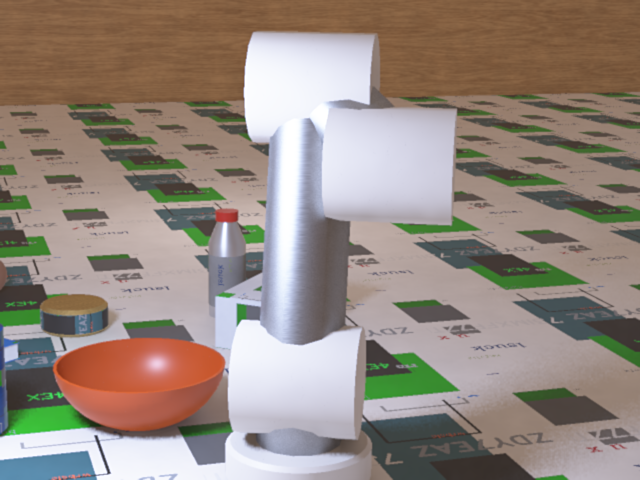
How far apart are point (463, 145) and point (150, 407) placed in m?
2.073

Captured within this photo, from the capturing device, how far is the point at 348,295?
1730 millimetres

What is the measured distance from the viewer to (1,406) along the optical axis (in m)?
1.198

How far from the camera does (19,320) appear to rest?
1590 millimetres

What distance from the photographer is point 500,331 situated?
1.572 m

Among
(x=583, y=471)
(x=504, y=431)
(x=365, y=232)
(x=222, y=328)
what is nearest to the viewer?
(x=583, y=471)

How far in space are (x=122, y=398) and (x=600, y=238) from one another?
3.826ft

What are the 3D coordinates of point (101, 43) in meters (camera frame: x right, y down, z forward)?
(-0.691, -0.622, 3.866)

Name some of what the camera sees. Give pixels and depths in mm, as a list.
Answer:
- bottle (225, 255): 1589 mm

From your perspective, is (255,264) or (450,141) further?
(255,264)

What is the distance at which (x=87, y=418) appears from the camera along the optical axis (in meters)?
1.258

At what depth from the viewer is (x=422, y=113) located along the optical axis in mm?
1053

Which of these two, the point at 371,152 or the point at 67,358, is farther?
the point at 67,358

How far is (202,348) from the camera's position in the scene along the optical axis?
4.297 ft

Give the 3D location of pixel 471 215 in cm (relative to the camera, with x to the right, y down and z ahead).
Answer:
(28.3, -4.6, 228.2)

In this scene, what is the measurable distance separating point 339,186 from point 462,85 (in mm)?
3300

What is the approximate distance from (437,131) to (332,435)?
28.2 centimetres

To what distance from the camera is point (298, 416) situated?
1064 mm
